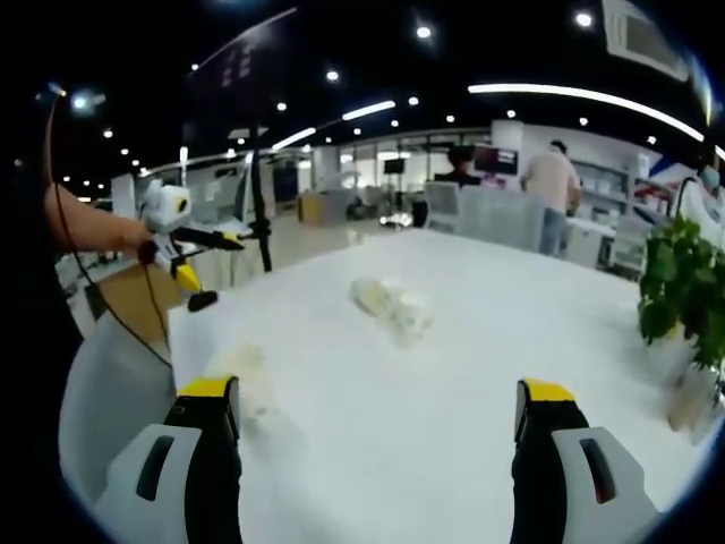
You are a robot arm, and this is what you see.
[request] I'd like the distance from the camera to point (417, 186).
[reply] Approx. 5543 mm.
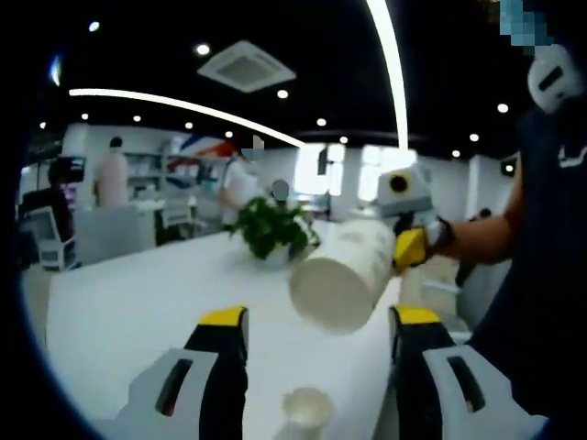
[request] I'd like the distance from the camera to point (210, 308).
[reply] Approx. 497 mm.
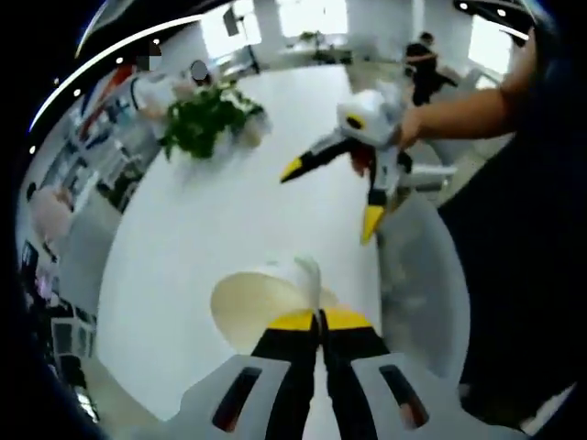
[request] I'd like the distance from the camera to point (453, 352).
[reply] Approx. 206 mm.
